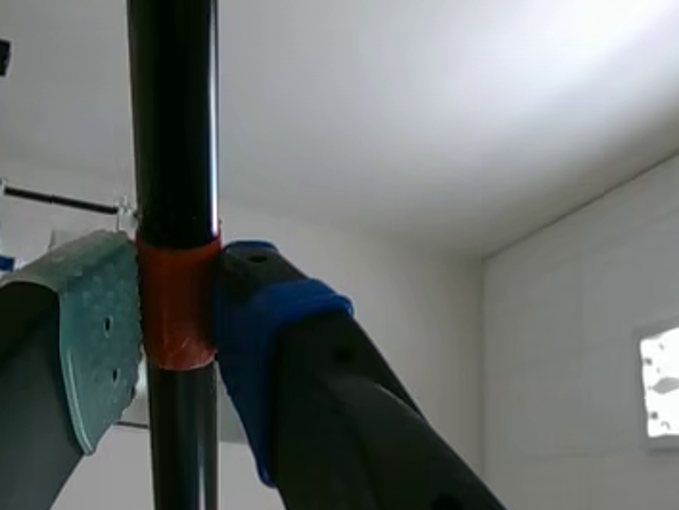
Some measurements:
### Please compare the spot at pixel (664, 489) and the spot at pixel (543, 470) and say which is nearer to the camera. Tell me briefly.
Going with the spot at pixel (664, 489).

### Figure out whether the spot at pixel (447, 280) or the spot at pixel (597, 486) is nearer the camera. Tell me briefly.
the spot at pixel (597, 486)

### Estimate depth: the spot at pixel (315, 73). Tell me briefly.
It's 1.99 m away.

### The spot at pixel (518, 507) and the spot at pixel (411, 60): which is further from the camera? Tell me briefly.
Probably the spot at pixel (518, 507).

### In three-dimensional space, how far apart are the spot at pixel (447, 280) and the spot at pixel (597, 486)? Tell me briefly.
About 1.05 m apart.

### What is the Euclidean distance between the spot at pixel (543, 470) and the spot at pixel (315, 73)? Tell me briefly.
About 1.56 m.

